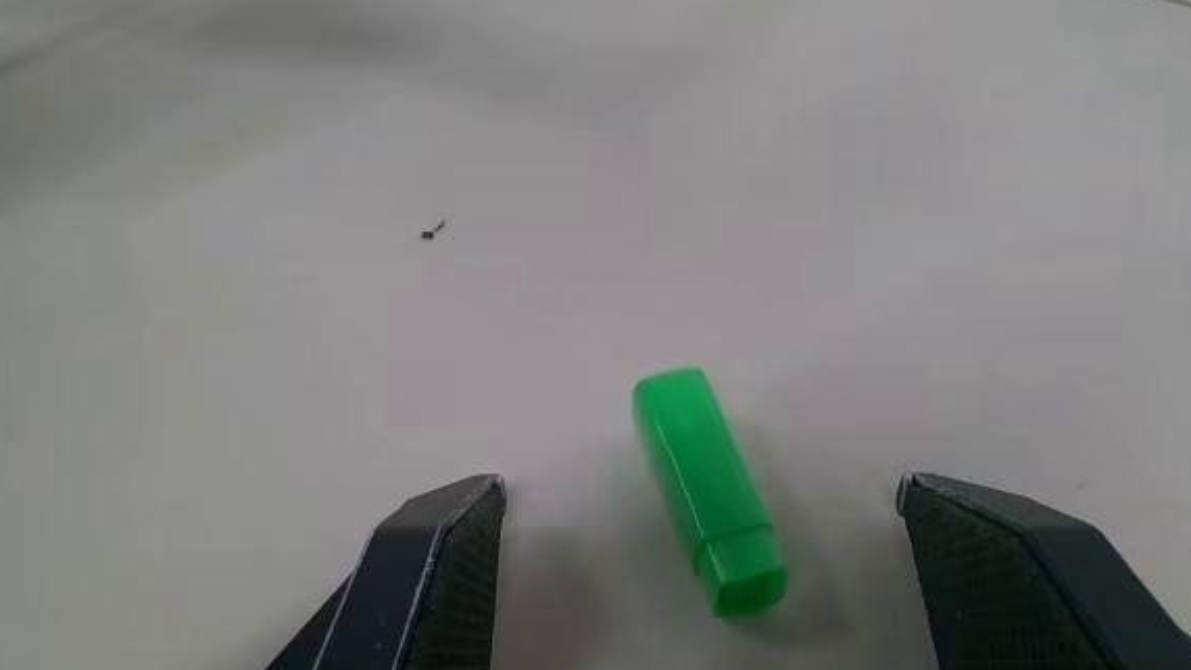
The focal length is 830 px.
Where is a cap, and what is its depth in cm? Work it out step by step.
Location: (708, 485)
Edges: (659, 371), (761, 611)
Size in pixels = √((761 - 659)² + (611 - 371)²) = 261 px
True size ≈ 3.3 cm
Distance from the camera = focal length × true size / size in pixels = 830 × 3.3 / 261 = 10.5 cm
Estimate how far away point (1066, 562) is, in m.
0.07
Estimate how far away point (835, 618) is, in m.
0.10
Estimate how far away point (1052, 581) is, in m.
0.07
